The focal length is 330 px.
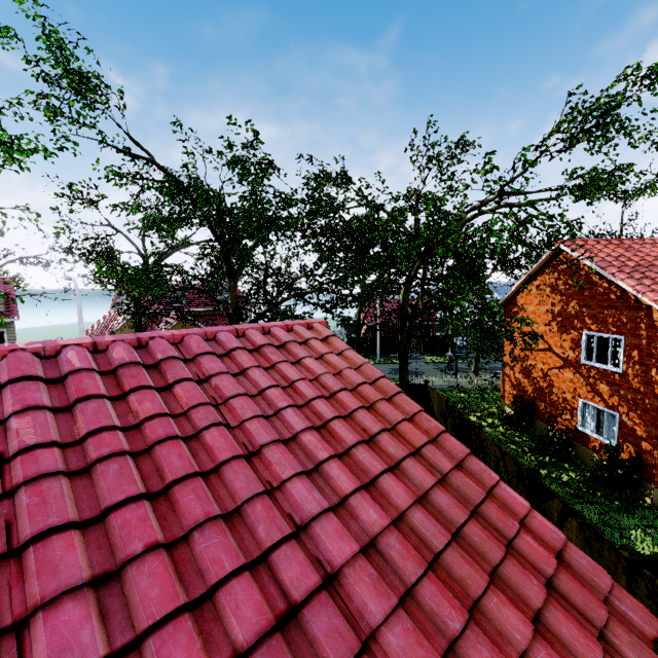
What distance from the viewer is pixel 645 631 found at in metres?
3.67

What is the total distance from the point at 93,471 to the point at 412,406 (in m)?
4.46

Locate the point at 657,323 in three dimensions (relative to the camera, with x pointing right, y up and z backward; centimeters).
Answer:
(1117, 19, -1119)

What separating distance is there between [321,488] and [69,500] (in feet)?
7.67

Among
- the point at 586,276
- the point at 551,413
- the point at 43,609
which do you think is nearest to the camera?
the point at 43,609

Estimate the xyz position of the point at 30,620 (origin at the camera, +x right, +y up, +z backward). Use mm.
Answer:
(-1938, -1891, -2135)

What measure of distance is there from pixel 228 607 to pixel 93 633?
862mm

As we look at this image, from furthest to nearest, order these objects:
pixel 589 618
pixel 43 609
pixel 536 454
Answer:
pixel 536 454 → pixel 589 618 → pixel 43 609

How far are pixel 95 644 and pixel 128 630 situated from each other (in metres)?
0.20

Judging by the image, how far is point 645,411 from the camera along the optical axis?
1168cm

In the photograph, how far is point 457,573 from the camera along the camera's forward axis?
343cm

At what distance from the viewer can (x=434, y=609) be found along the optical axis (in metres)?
3.03

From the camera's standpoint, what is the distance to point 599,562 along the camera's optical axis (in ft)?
23.5

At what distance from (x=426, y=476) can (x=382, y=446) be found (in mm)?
665

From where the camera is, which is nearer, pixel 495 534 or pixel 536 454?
pixel 495 534

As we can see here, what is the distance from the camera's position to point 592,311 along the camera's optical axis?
13.9 meters

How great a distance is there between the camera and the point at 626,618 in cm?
376

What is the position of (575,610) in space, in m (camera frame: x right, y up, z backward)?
(2.70, -3.08, -3.61)

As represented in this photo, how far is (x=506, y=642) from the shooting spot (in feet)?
10.1

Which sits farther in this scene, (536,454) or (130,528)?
(536,454)

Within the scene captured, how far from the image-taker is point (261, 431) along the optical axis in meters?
4.01

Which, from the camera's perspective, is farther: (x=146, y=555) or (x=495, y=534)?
(x=495, y=534)

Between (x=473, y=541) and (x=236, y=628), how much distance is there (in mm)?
2776
